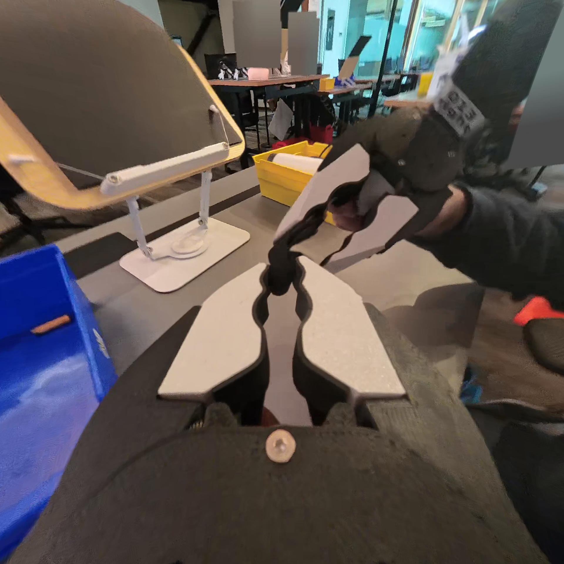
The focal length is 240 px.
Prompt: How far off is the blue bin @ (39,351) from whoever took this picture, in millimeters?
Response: 319 millimeters

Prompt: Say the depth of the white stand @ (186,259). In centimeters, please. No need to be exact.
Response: 46 centimeters

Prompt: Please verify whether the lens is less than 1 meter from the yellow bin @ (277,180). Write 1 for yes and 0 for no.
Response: 1

